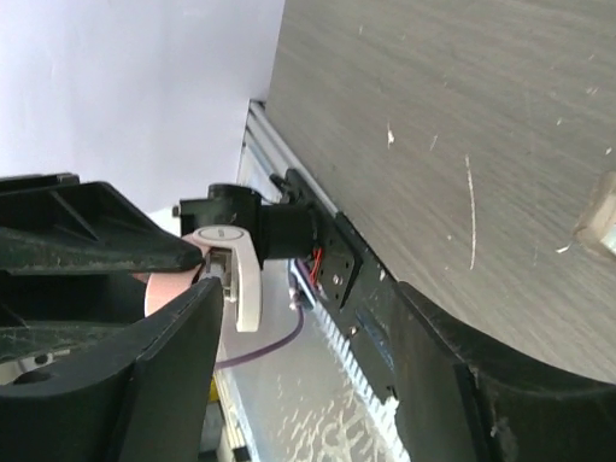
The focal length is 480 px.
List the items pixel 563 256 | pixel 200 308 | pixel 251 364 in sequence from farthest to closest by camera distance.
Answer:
pixel 251 364 > pixel 563 256 > pixel 200 308

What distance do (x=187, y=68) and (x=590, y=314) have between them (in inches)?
24.18

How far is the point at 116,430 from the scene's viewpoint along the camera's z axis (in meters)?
0.068

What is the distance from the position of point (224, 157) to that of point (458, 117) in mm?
525

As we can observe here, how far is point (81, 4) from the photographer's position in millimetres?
595

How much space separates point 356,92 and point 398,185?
118mm

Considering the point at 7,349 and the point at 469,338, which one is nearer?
the point at 469,338

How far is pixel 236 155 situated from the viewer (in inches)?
31.58

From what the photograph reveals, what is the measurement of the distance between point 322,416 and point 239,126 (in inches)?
18.39

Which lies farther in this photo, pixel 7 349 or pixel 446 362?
pixel 7 349

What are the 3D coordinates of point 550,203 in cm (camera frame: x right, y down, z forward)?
(13.9, -1.6, 27.0)

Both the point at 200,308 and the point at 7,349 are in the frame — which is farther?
the point at 7,349

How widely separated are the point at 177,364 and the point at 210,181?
741 millimetres

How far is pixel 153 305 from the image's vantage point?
0.172m

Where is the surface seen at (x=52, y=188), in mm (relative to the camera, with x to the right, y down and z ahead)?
(-111, -18, 206)

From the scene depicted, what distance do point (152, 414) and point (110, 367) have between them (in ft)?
0.038

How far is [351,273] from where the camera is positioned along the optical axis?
1.518ft

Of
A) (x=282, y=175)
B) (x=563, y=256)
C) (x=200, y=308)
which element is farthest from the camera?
(x=282, y=175)

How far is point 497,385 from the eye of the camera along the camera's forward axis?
66 mm

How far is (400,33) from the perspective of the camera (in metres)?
0.396

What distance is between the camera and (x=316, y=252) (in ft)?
1.709

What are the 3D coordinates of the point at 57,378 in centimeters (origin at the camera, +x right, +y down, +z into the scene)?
(-3.8, 2.3, 7.2)

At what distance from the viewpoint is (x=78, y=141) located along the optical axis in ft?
2.296
